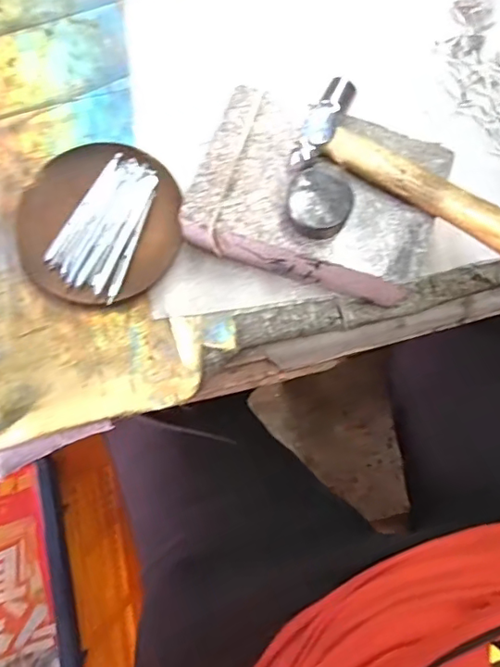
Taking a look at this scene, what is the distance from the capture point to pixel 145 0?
0.409 m

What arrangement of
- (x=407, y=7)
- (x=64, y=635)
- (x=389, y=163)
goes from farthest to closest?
(x=64, y=635)
(x=407, y=7)
(x=389, y=163)

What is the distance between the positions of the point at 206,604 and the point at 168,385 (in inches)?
7.04

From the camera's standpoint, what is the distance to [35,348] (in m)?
0.368

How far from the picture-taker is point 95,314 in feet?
1.215

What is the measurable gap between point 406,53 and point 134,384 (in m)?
0.327

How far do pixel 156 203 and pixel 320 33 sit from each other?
195 mm

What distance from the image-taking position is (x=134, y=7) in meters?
0.404

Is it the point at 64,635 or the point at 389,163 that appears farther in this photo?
the point at 64,635

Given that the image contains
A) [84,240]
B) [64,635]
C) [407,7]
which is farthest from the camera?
[64,635]

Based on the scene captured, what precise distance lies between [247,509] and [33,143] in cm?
32.8

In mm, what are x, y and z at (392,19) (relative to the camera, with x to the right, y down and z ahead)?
(114, -251, 399)

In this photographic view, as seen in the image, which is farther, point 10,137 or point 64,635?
point 64,635

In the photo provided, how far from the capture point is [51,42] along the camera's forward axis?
395 mm

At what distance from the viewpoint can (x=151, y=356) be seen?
365 millimetres

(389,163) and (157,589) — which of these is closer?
(389,163)

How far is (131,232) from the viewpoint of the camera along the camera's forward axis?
1.183 ft

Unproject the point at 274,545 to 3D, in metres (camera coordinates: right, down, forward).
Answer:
(0.019, 0.164, 0.433)

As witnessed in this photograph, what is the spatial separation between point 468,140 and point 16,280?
0.352 metres

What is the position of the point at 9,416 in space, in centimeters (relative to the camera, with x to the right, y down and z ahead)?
(-16.2, 5.4, 36.2)

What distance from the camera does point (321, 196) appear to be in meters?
0.295

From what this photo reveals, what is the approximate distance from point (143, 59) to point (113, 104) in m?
0.045

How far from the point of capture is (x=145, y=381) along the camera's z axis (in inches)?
14.26
